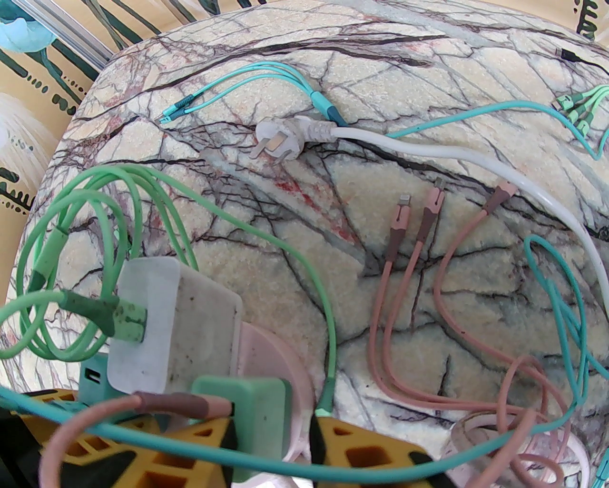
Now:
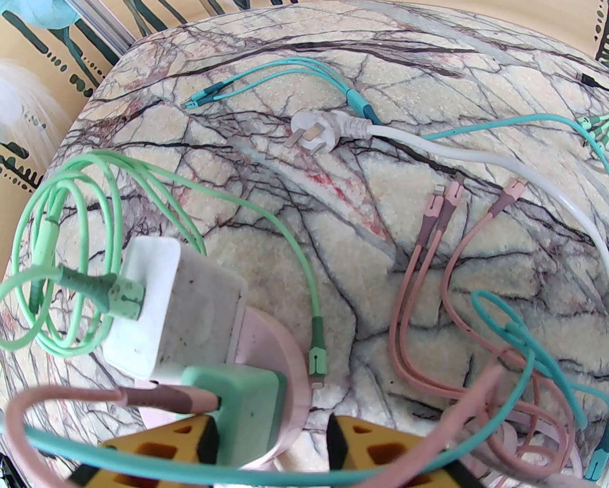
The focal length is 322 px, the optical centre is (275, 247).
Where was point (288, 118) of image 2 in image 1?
[255, 127]
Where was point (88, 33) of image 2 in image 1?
[65, 52]
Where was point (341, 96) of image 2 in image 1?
[307, 98]
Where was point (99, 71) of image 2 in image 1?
[80, 88]
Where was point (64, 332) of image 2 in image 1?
[65, 350]
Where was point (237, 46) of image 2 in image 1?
[207, 55]
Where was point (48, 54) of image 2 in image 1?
[28, 77]
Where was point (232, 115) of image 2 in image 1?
[203, 127]
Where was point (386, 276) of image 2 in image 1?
[356, 281]
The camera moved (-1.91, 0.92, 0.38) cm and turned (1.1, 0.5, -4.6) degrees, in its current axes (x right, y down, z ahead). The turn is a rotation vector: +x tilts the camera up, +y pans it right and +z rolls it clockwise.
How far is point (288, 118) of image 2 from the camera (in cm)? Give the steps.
In image 1: (255, 127)
Lens distortion: too large to triangulate
Depth: about 22.7 cm
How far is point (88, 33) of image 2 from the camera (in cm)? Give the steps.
In image 1: (65, 52)
Lens distortion: too large to triangulate
Depth: about 41.3 cm
